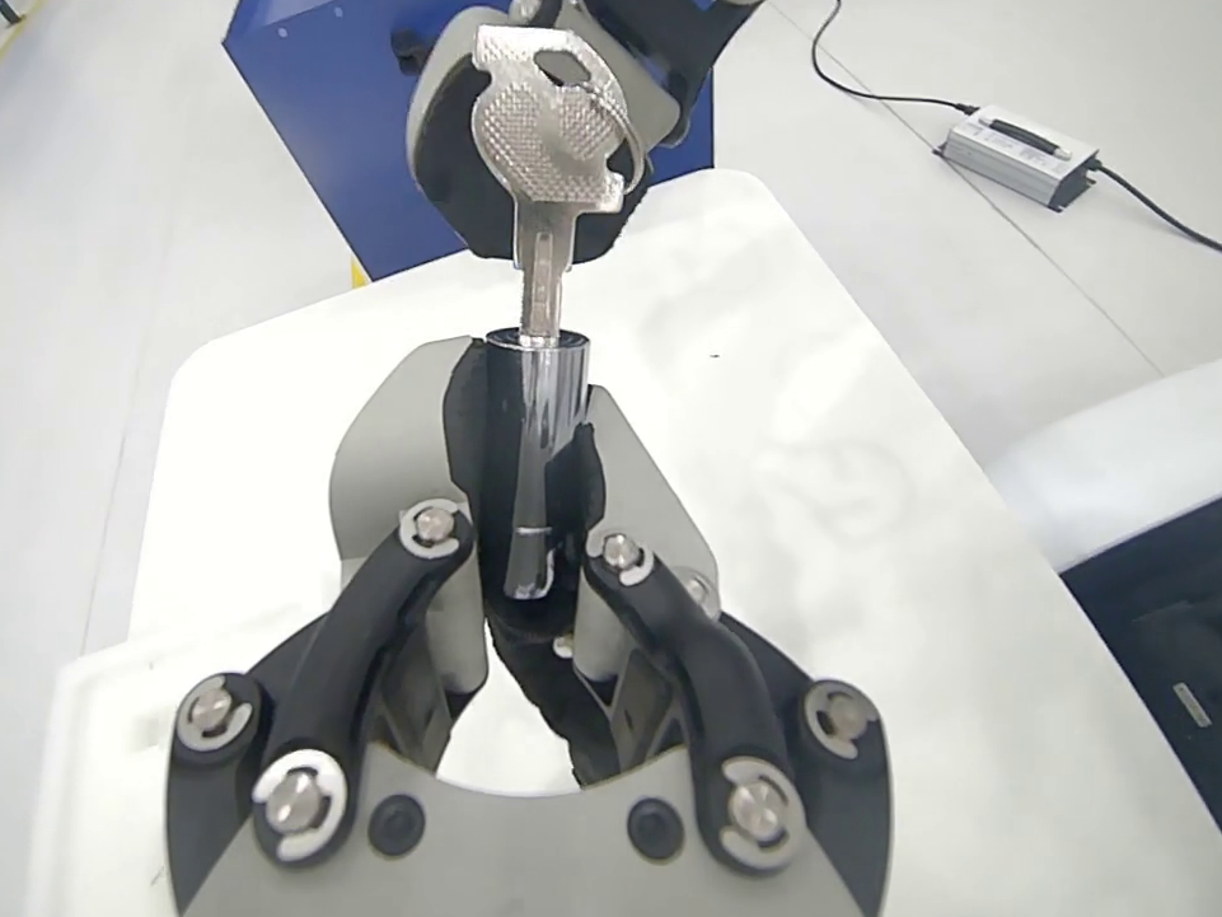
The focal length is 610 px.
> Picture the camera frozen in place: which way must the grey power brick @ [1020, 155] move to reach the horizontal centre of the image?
left
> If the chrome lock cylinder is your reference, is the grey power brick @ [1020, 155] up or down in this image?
up
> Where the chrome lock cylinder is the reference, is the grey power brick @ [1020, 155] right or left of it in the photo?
right
